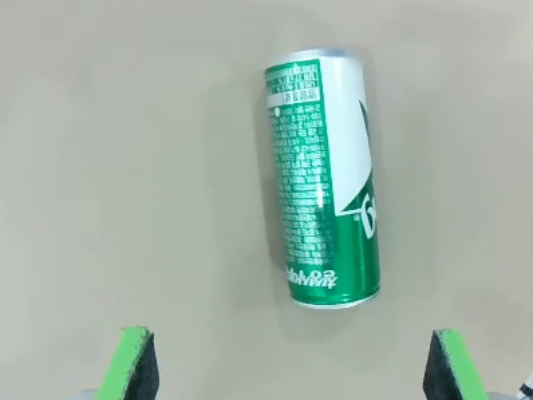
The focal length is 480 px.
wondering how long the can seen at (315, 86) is 0.130 meters
